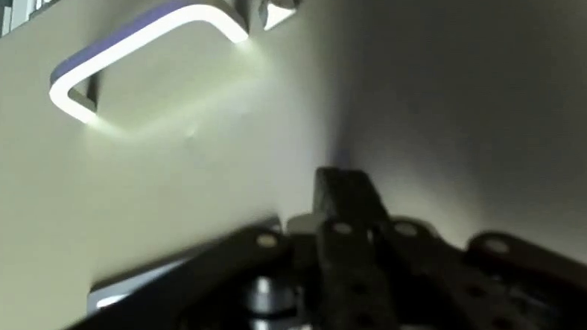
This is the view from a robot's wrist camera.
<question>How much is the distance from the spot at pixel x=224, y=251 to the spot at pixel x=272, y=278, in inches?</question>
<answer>0.5 inches.</answer>
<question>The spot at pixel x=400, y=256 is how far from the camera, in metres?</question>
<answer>0.120 metres.</answer>
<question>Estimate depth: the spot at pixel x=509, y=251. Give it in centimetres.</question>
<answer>12.3 centimetres.</answer>
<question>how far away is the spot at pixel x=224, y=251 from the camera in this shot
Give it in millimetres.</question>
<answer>117 millimetres.</answer>
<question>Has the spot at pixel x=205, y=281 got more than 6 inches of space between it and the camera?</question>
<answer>No.</answer>
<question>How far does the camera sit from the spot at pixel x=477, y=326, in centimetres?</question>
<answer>9.1 centimetres.</answer>
